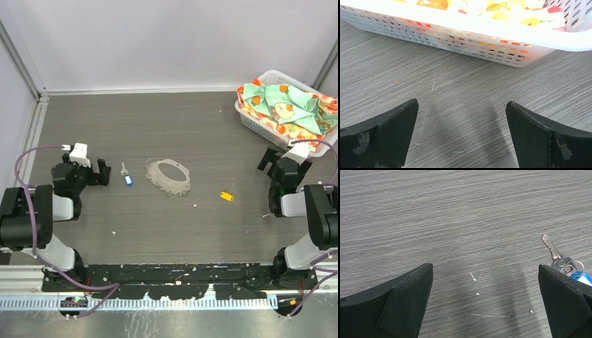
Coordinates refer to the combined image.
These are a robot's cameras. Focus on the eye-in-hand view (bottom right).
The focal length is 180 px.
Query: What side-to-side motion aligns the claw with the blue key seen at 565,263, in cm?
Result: For the fingers to line up with the blue key seen at 565,263, the hand should shift 8.6 cm to the right.
